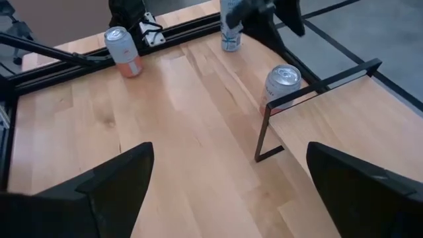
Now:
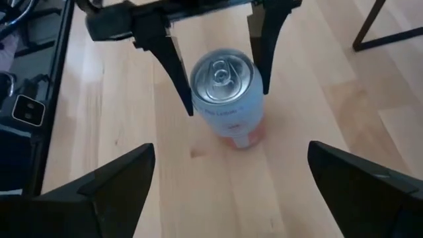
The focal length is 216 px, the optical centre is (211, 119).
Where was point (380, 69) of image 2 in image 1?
[273, 174]
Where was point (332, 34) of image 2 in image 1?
[240, 149]
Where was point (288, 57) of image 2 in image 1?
[214, 172]
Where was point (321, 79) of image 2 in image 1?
[239, 187]
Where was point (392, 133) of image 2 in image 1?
[288, 222]
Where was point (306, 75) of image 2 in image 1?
[228, 185]
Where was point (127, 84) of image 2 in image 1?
hidden
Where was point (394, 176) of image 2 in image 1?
on the gripper
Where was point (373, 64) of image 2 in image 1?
[269, 170]
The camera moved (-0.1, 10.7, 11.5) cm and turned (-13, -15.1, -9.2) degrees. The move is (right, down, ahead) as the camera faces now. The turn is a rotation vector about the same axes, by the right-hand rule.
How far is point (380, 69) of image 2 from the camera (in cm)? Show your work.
In image 1: (273, 174)
Lens distortion: small
Corrected for the turn = (273, 174) rotated by (13, 15.1, 9.2) degrees = (330, 142)
Parallax in y = 142 - 69 = 73 px
Pixels from centre = 142 - 119 = 23 px
Depth = (focal length × move down - pixels from centre × move ahead) / parallax = (216 × 10.7 - 23 × 11.5) / 73 = (2311.2 - 264.5) / 73 = 2046.7 / 73 = 28.0 cm
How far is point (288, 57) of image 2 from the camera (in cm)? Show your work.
In image 1: (214, 172)
Lens distortion: small
Corrected for the turn = (214, 172) rotated by (13, 15.1, 9.2) degrees = (267, 127)
Parallax in y = 127 - 57 = 70 px
Pixels from centre = 127 - 119 = 8 px
Depth = (focal length × move down - pixels from centre × move ahead) / parallax = (216 × 10.7 - 8 × 11.5) / 70 = (2311.2 - 92) / 70 = 2219.2 / 70 = 31.7 cm
